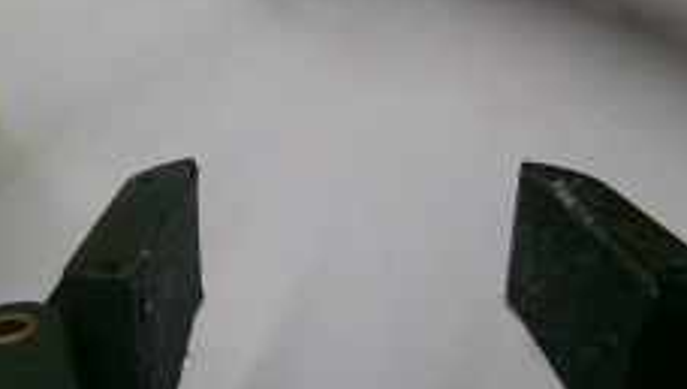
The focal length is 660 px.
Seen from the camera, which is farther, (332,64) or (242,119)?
(332,64)

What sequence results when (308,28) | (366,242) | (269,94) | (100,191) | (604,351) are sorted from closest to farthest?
(604,351) → (100,191) → (366,242) → (269,94) → (308,28)

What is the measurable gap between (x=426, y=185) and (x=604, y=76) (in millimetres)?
122

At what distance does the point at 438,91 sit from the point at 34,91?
155mm

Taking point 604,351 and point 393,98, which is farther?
point 393,98

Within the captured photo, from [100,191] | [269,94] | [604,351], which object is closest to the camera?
[604,351]

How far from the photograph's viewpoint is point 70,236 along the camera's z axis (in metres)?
0.19

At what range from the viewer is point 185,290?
0.312 ft

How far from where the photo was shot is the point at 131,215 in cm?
8.6

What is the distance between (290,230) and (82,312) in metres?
0.15

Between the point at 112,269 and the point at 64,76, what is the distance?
17.1 centimetres

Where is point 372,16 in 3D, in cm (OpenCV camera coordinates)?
(1.2, -7.7, 28.5)

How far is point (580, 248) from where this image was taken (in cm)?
8.7

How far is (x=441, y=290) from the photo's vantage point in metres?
0.22

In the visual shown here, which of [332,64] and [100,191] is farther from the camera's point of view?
[332,64]

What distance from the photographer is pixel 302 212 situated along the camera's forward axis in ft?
0.73

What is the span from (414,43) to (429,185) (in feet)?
0.24

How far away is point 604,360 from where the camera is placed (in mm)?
82

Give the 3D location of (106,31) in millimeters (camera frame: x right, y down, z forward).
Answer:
(-88, -60, 237)

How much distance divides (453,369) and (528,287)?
0.12 meters

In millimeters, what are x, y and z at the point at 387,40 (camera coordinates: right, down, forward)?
(18, -65, 280)

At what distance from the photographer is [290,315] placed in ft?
0.66

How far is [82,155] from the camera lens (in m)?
0.21
